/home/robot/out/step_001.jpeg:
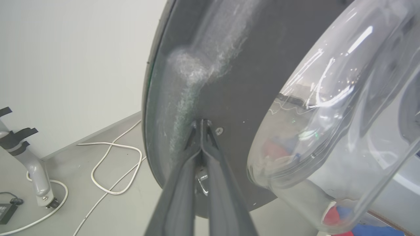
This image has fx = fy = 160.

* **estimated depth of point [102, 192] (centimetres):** 63
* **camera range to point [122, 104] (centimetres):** 89
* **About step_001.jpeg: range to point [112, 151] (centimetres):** 79
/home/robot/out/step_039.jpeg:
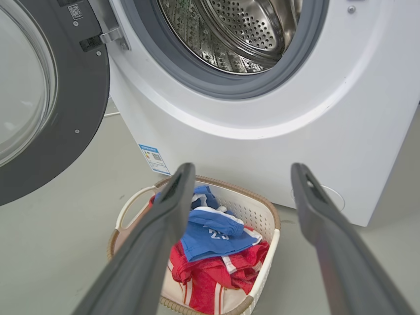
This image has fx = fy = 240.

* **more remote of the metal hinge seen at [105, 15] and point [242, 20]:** point [242, 20]
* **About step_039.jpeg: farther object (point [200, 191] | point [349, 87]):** point [200, 191]
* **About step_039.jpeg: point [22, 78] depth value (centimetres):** 41
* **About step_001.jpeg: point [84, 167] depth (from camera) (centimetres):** 73
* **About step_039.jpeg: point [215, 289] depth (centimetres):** 45
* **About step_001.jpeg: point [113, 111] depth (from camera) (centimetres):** 87
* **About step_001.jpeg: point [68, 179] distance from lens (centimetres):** 68
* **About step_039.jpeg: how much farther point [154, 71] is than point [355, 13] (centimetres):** 24
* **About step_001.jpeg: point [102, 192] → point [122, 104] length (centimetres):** 45
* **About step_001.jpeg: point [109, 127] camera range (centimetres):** 90
